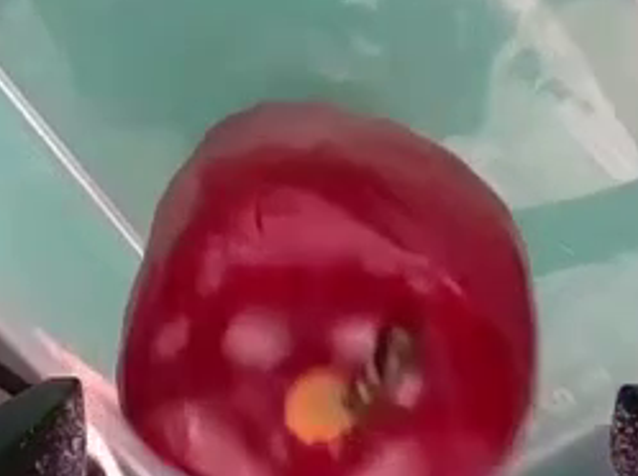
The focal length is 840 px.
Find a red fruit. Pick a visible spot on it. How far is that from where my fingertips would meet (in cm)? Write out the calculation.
Where the fingertips would meet: pixel (359, 417), depth ~ 10.9 cm
Red fruit: pixel (326, 318), depth ~ 10.6 cm
Forward = object depth - fingertip depth = 10.6 - 10.9 = -0.3 cm
Right of the fingertips ~ -0.4 cm
Down from the fingertips ~ -1.3 cm
Total distance = sqrt(forward**2 + right**2 + down**2) = sqrt((-0.3)**2 + (-0.4)**2 + (-1.3)**2) = 1.4 cm
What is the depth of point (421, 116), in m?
0.178
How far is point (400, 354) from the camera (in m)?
0.107
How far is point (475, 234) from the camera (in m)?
0.115
